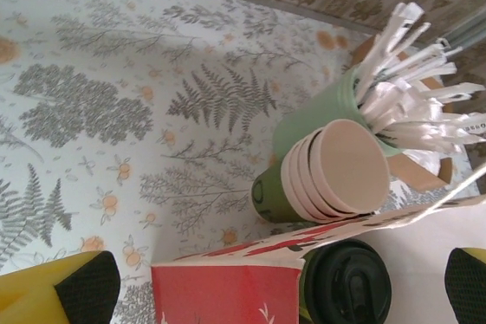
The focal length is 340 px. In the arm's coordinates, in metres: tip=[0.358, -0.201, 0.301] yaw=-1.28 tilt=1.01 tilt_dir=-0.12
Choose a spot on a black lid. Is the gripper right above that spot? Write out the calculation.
Black lid: at (347, 286)
Spot straight below the gripper: (119, 288)
Gap right in the picture ≈ 0.165 m
Gap up in the picture ≈ 0.000 m
Picture right, in the arm's axes = (cos(yaw), sin(yaw)) = (cos(-1.28), sin(-1.28)) = (0.287, -0.958)
Picture up, in the arm's axes = (-sin(yaw), cos(yaw)) = (0.958, 0.287)
Move = gap right × picture right + gap up × picture up = 0.165 × (0.287, -0.958) + 0.000 × (0.958, 0.287) = (0.047, -0.158) m
Goal = tip + move = (0.358, -0.201) + (0.047, -0.158) = (0.405, -0.359) m
Distance to move = √(0.047² + (-0.158)²) = 0.165 m
Lined up (within 0.02 m)? 0.165 ≥ 0.02, so no
